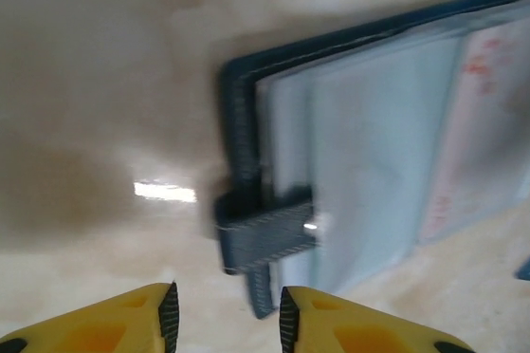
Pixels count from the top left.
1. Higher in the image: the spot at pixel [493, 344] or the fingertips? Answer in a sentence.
In the image, the fingertips appear higher than the spot at pixel [493, 344].
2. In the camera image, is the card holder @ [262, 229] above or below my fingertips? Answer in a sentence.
The card holder @ [262, 229] appears above the fingertips in the camera image.
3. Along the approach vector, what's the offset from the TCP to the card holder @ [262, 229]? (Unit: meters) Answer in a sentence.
The axial distance from the jaws to the card holder @ [262, 229] is 0.021 meters.
